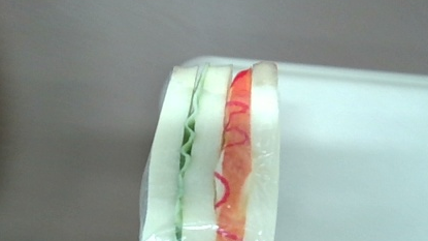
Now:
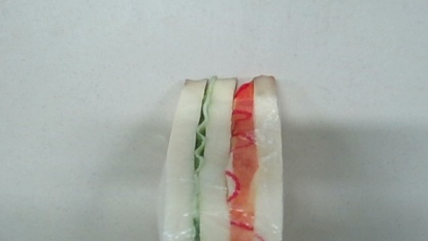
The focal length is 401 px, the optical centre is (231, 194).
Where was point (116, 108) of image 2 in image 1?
[331, 181]
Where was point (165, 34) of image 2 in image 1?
[374, 136]
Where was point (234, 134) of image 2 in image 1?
moved
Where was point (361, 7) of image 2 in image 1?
out of view
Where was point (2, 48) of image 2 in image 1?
hidden
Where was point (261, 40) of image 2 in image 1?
out of view
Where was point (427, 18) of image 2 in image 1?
out of view
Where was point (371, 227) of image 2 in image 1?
out of view
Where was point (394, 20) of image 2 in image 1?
out of view
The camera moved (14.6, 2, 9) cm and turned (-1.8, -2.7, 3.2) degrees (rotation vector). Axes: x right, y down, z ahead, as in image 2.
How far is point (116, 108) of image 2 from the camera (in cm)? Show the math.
In image 1: (331, 181)
Lens distortion: small
Without the rotation = (331, 181) rotated by (1.8, 2.7, -3.2) degrees = (350, 162)
Disparity in x = 350 - 116 = 234 px
Pixels from centre = 350 - 231 = 119 px
Depth = (focal length · move right - pixels from centre · move ahead) / disparity = (401 · 14.6 - 119 · 9) / 234 = (5854.6 - 1071) / 234 = 4783.6 / 234 = 20.4 cm
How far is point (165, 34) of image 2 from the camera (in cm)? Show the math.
In image 1: (374, 136)
Lens distortion: small
Without the rotation = (374, 136) rotated by (1.8, 2.7, -3.2) degrees = (393, 113)
Disparity in x = 393 - 165 = 228 px
Pixels from centre = 393 - 231 = 162 px
Depth = (focal length · move right - pixels from centre · move ahead) / disparity = (401 · 14.6 - 162 · 9) / 228 = (5854.6 - 1458) / 228 = 4396.6 / 228 = 19.3 cm
